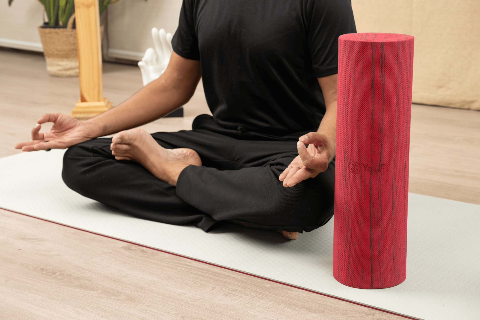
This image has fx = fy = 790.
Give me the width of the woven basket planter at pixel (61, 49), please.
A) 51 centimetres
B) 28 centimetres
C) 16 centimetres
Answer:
B) 28 centimetres
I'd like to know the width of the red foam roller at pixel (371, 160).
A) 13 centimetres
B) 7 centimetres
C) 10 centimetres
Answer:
A) 13 centimetres
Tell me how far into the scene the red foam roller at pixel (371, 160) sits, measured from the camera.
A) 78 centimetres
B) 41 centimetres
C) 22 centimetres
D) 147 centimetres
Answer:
D) 147 centimetres
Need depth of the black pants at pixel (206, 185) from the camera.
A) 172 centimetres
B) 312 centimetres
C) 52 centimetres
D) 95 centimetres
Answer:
A) 172 centimetres
